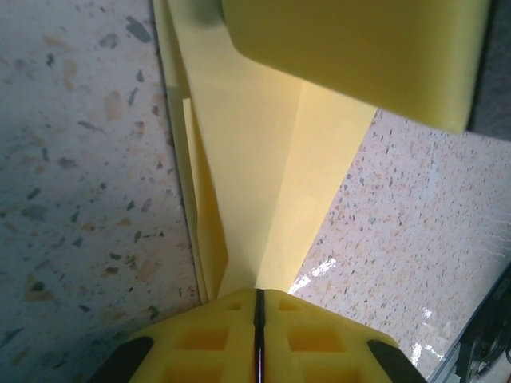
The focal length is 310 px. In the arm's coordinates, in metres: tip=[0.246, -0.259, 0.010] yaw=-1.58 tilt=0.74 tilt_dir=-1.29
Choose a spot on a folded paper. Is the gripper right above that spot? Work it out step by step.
Folded paper: at (263, 159)
Spot straight below the gripper: (253, 300)
Offset right in the picture ≈ 0.003 m
Offset up in the picture ≈ 0.043 m
Picture right, in the arm's axes = (cos(yaw), sin(yaw)) = (cos(-1.58), sin(-1.58)) = (-0.009, -1.000)
Picture up, in the arm's axes = (-sin(yaw), cos(yaw)) = (1.000, -0.009)
Move = offset right × picture right + offset up × picture up = 0.003 × (-0.009, -1.000) + 0.043 × (1.000, -0.009) = (0.043, -0.003) m
Target = tip + move = (0.246, -0.259) + (0.043, -0.003) = (0.289, -0.262) m
Distance to move = √(0.043² + (-0.003)²) = 0.043 m
Lined up (within 0.02 m)? 0.043 ≥ 0.02, so no
